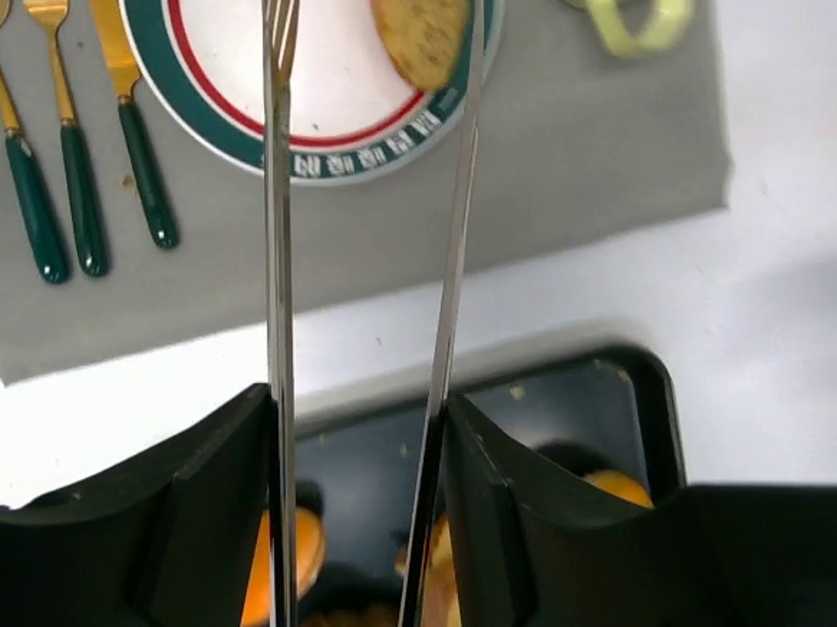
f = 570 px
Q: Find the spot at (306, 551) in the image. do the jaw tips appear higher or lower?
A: Higher
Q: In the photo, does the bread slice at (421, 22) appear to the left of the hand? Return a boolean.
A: False
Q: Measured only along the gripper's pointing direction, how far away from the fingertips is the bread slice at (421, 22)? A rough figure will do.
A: Approximately 23 cm
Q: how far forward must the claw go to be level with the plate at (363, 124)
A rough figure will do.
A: Approximately 21 cm
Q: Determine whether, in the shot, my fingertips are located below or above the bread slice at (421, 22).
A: Below
